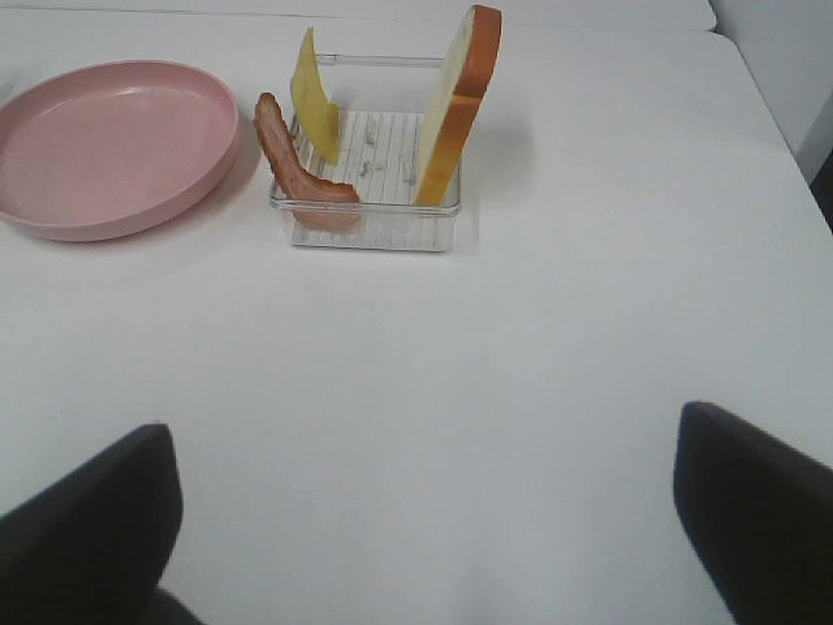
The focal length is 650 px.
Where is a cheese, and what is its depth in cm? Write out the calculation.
Pixel: (313, 98)
Edges: (298, 54), (334, 164)
Apparent size = √((334 − 298)² + (164 − 54)²) = 116 px
True size ≈ 8.9 cm
Depth = focal length × true size ÷ apparent size = 650 × 8.9 ÷ 116 = 49.9 cm
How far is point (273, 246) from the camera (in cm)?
48.3
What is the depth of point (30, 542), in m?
0.08
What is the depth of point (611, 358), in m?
0.42
